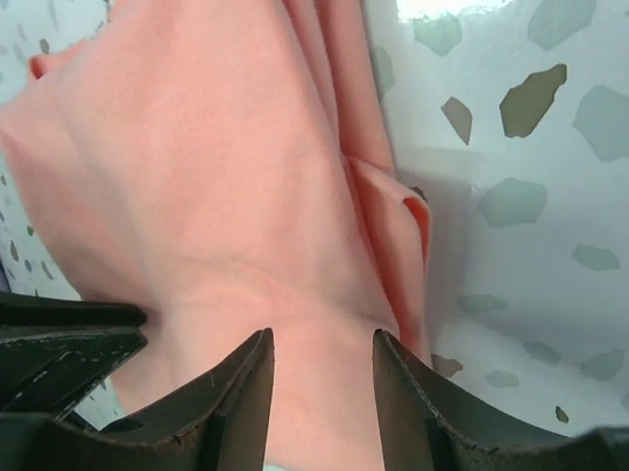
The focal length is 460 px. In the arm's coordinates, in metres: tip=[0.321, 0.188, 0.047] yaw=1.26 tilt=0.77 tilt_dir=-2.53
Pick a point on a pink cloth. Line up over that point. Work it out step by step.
Pink cloth: at (198, 157)
Going straight down, the gripper lands at: (354, 319)
Error right in the picture ~ -0.065 m
Error up in the picture ~ 0.051 m
Picture right, in the arm's axes = (cos(yaw), sin(yaw)) = (cos(1.26), sin(1.26)) = (0.306, 0.952)
Picture up, in the arm's axes = (-sin(yaw), cos(yaw)) = (-0.952, 0.306)
Move = error right * picture right + error up * picture up = -0.065 * (0.306, 0.952) + 0.051 * (-0.952, 0.306) = (-0.068, -0.046) m
Goal = tip + move = (0.321, 0.188) + (-0.068, -0.046) = (0.253, 0.142) m
Distance to move = sqrt((-0.068)**2 + (-0.046)**2) = 0.082 m
Lined up before moving (within 0.02 m)? 0.082 >= 0.02, so no
